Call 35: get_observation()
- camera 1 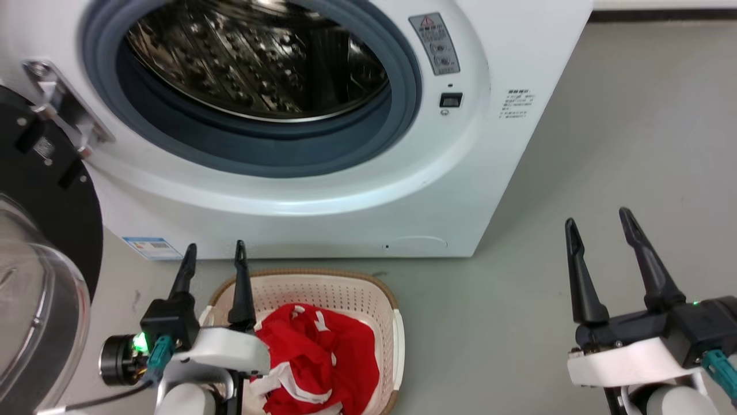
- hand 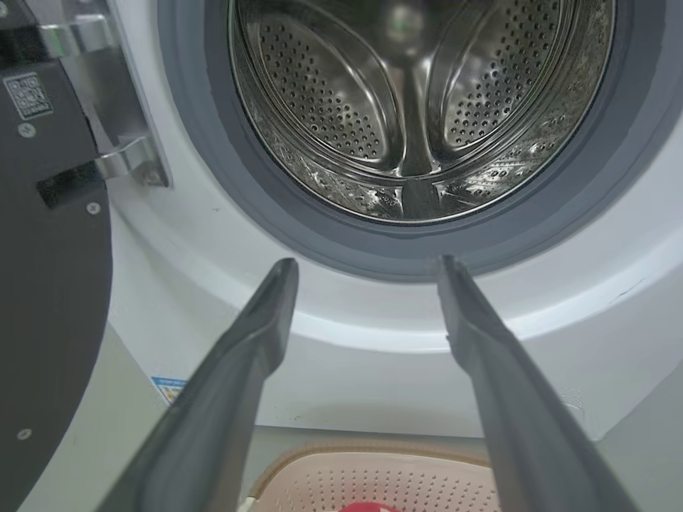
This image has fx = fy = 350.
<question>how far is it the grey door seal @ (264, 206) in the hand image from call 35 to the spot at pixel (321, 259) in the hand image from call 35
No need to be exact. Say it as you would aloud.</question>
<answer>seven centimetres</answer>
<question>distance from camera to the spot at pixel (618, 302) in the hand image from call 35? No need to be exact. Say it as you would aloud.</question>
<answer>twenty-nine centimetres</answer>
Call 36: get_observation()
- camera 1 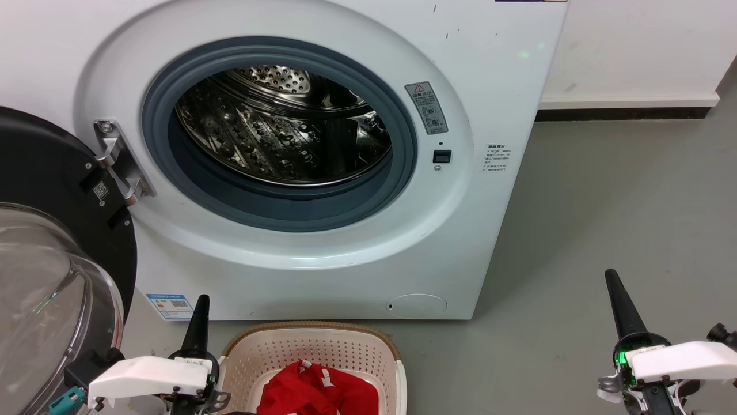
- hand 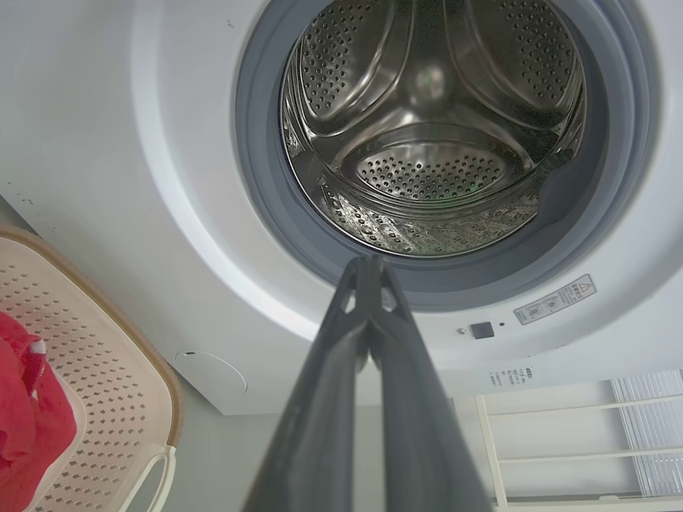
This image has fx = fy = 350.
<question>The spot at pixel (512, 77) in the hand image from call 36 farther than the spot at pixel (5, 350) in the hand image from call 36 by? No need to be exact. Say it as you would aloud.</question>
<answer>twenty-three centimetres</answer>
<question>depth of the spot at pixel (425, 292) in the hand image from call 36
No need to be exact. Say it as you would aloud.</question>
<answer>thirty-eight centimetres</answer>
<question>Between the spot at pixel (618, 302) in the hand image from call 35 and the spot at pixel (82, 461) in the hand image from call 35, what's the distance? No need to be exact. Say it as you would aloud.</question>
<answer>seventy centimetres</answer>
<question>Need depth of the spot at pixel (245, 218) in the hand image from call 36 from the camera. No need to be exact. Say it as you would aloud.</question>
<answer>thirty-eight centimetres</answer>
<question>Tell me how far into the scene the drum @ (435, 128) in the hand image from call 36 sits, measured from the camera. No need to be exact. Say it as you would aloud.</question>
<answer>sixty-four centimetres</answer>
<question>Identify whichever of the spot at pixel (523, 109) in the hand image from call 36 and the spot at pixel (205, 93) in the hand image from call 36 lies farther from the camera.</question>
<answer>the spot at pixel (523, 109) in the hand image from call 36</answer>
